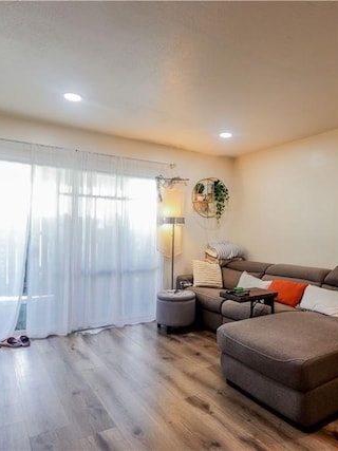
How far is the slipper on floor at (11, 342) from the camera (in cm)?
332.0
